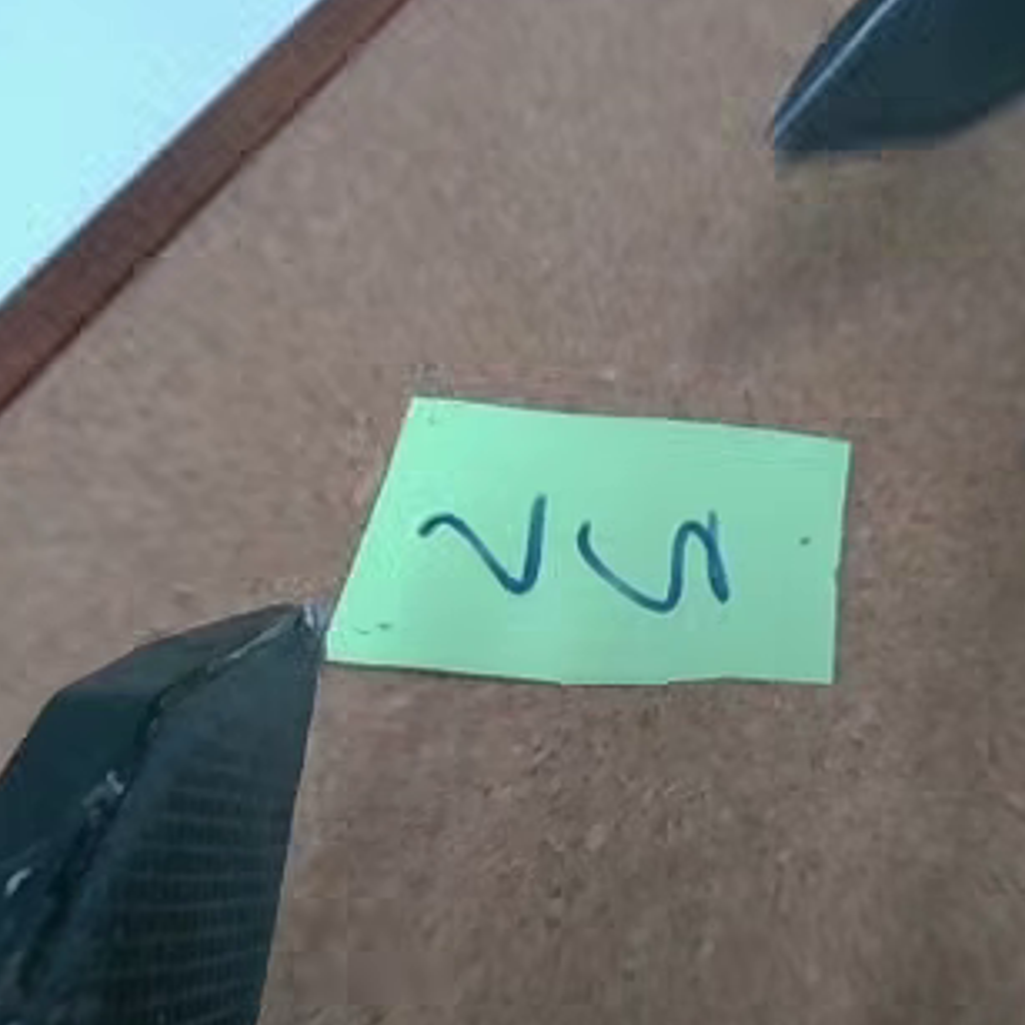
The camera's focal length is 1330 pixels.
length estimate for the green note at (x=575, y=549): 7 cm
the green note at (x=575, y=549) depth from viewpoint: 21 cm
